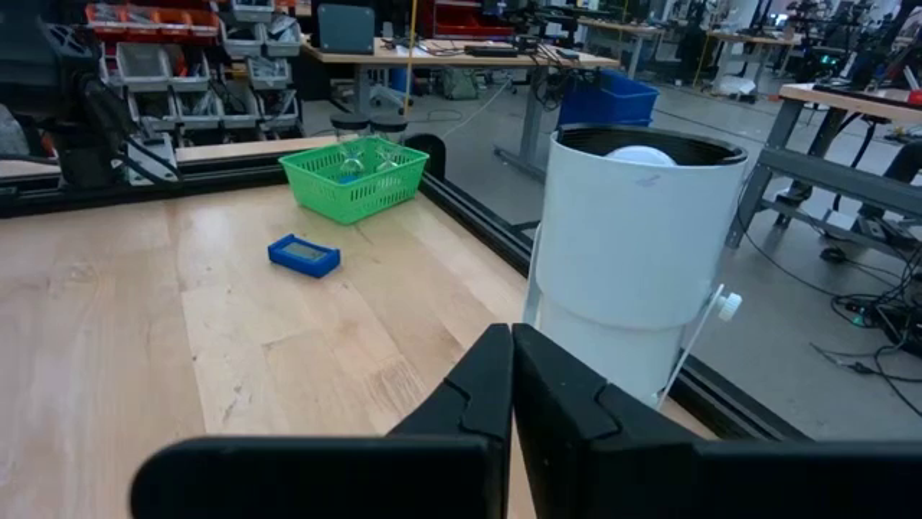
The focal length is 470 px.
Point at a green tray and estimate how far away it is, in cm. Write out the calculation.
Pixel: (347, 195)
Edge pixels: (294, 195), (424, 164)
Span in the image = √((424 − 294)² + (195 − 164)²) = 134 px
Physical span ≈ 16.1 cm
Depth = focal length × physical span / span in the image = 470 × 16.1 / 134 = 56.5 cm
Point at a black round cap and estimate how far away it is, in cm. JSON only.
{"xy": [347, 121], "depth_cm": 58.8}
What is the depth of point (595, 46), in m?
5.015
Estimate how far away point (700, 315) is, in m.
0.269
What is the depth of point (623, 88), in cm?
291.0
